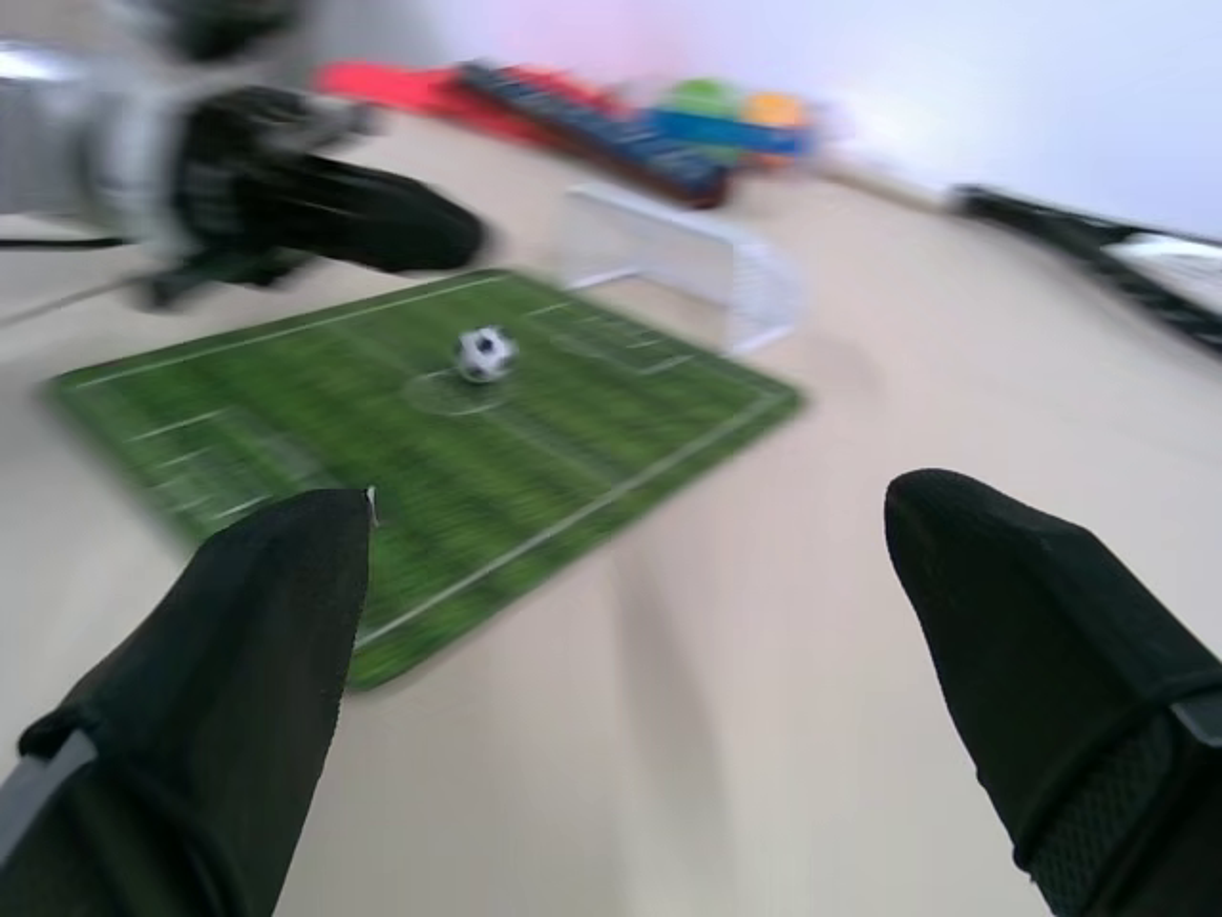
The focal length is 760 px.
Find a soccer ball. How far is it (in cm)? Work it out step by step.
Location: (485, 352)
Edges: (485, 327), (485, 383)
Span in pixels = 383 - 327 = 56 px
Physical span ≈ 2.3 cm
Distance = focal length × physical span / span in pixels = 760 × 2.3 / 56 = 31.2 cm
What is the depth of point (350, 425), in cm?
27.5
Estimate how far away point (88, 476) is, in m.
0.23
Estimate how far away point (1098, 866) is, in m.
0.06
